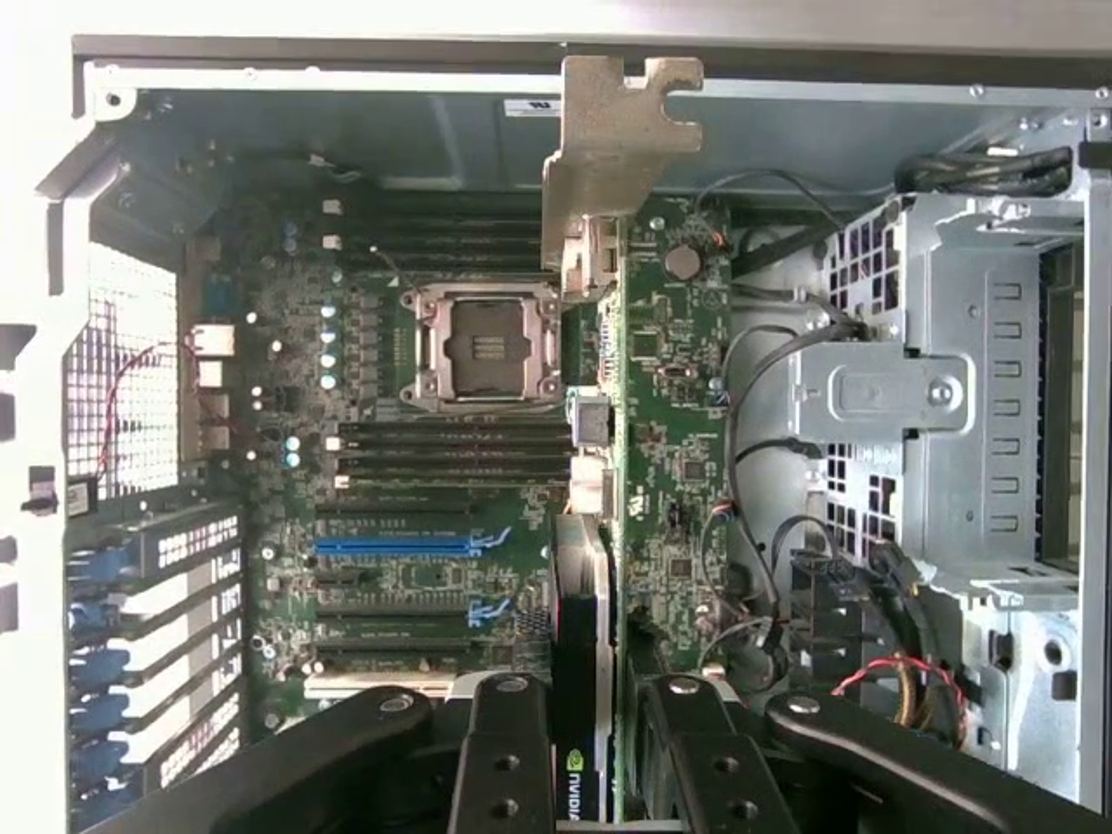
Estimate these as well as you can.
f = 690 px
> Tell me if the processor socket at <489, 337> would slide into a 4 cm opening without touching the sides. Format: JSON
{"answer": false}
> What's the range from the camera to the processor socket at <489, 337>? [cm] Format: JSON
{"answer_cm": 40}
